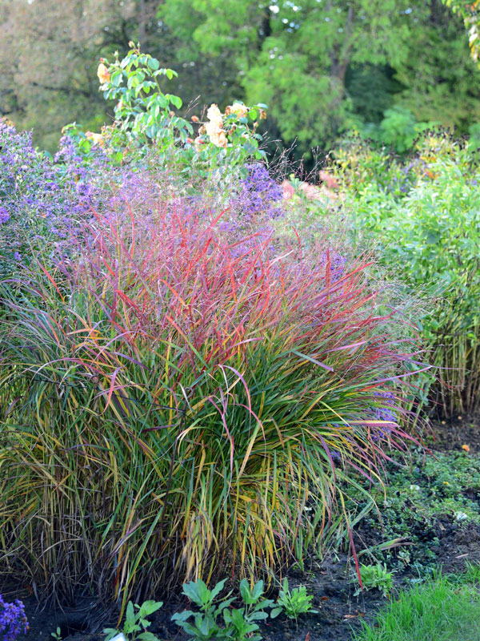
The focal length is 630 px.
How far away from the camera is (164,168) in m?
3.94

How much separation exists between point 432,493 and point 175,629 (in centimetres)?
187

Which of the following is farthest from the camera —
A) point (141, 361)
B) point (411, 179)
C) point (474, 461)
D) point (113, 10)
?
point (113, 10)

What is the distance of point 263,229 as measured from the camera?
10.5 feet

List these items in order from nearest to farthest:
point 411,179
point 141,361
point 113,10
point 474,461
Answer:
1. point 141,361
2. point 474,461
3. point 411,179
4. point 113,10

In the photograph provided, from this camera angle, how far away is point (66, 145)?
5055 millimetres

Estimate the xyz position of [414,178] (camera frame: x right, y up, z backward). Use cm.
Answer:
(211, 173, -762)

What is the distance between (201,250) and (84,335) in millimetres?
598

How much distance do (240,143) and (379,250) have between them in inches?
50.7

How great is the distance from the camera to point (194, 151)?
4.68 meters

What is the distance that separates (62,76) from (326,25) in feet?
27.3

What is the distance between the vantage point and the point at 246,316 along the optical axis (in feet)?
7.98

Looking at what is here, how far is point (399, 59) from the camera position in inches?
786

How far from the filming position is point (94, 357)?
245 cm

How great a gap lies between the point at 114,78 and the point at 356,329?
3.38m

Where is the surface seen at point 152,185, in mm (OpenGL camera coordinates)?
(-435, 669, -3111)

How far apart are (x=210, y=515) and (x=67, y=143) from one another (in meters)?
3.78

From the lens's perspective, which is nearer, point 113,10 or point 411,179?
point 411,179

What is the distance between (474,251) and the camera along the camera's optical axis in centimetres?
453

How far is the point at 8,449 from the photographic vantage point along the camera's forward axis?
2.41 m

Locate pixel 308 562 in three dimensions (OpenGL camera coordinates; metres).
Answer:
(0.31, -1.10, -2.85)

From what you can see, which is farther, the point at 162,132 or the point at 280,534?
the point at 162,132

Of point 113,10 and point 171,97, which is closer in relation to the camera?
point 171,97
